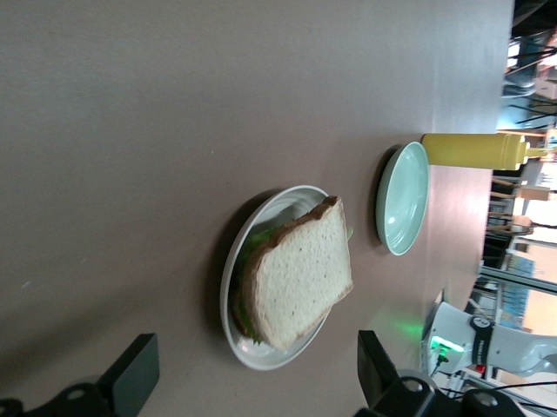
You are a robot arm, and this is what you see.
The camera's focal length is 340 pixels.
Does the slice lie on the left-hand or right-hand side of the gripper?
right
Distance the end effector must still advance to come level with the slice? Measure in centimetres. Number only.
16.2
